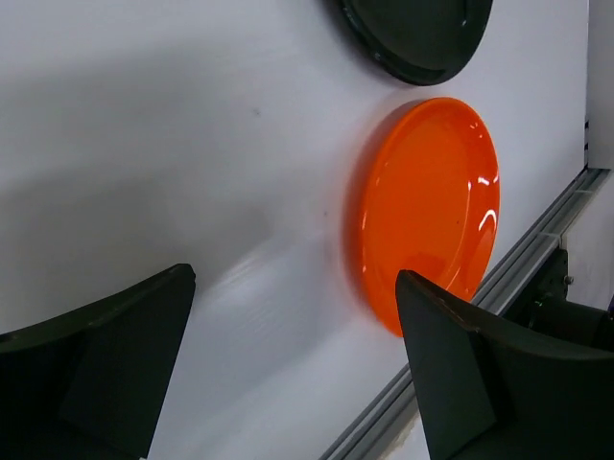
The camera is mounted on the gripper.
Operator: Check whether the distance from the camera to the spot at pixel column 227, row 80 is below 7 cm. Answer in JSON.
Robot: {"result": false}
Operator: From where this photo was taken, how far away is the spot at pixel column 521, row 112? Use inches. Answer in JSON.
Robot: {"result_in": 12.8}
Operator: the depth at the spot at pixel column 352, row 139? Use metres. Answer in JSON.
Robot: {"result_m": 0.200}
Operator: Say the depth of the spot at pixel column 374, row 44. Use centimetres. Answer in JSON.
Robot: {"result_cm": 18.1}
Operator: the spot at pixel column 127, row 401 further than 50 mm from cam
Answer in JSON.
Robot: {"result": true}
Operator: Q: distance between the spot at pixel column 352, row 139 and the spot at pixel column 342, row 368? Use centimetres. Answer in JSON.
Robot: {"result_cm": 13.2}
